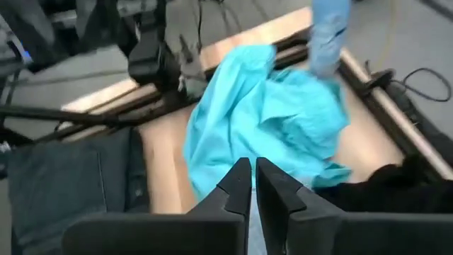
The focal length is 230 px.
> What side-to-side motion aligns the claw with the turquoise cloth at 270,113?
5.4 cm right.
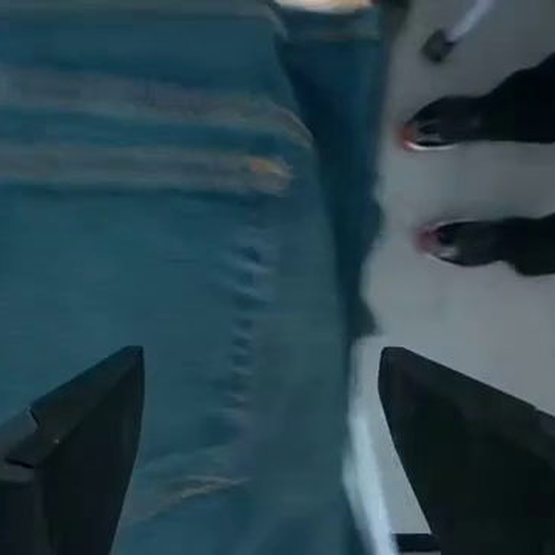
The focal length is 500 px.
> What side-to-side motion aligns the claw with the denim?
7.7 cm left.
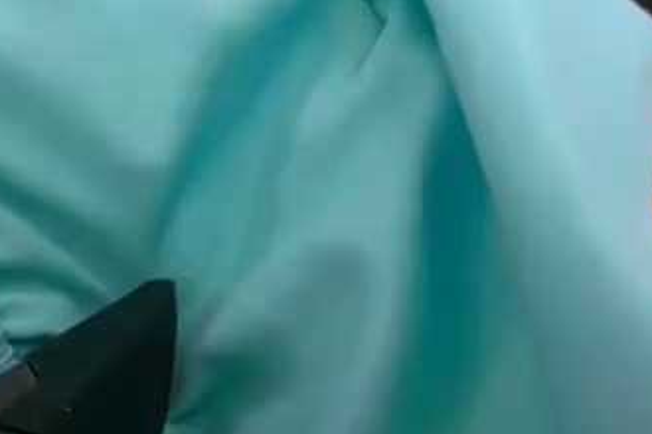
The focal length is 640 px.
> What side-to-side motion aligns the claw with the turquoise cloth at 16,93?
6.0 cm left.
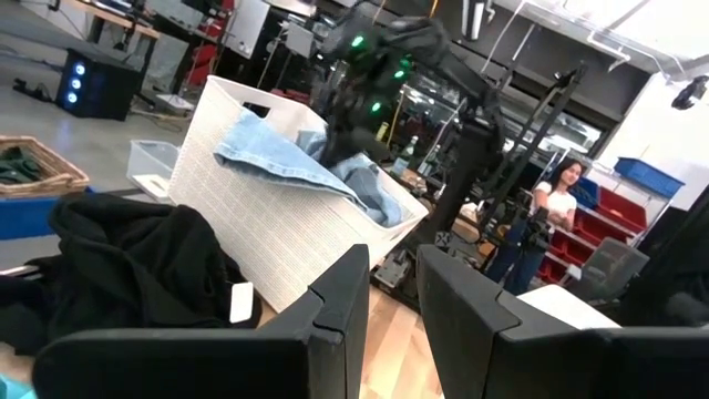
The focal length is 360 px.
> What side-to-side motion aligns the claw with the denim at 255,150?
14.9 cm left.
